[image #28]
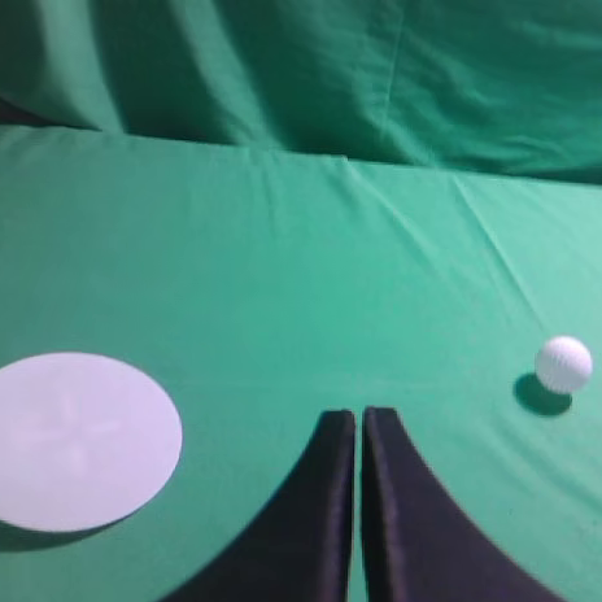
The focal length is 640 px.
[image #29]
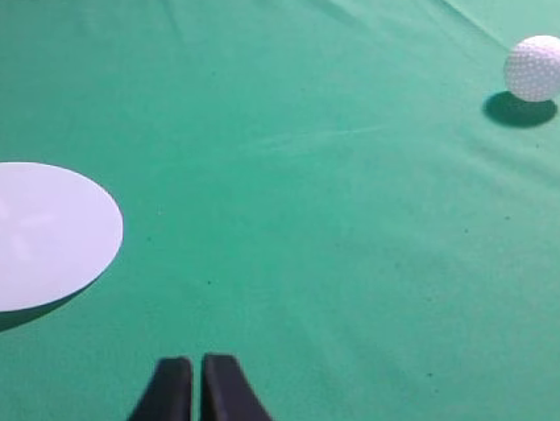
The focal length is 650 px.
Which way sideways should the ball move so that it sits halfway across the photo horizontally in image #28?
left

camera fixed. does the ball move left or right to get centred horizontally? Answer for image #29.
left

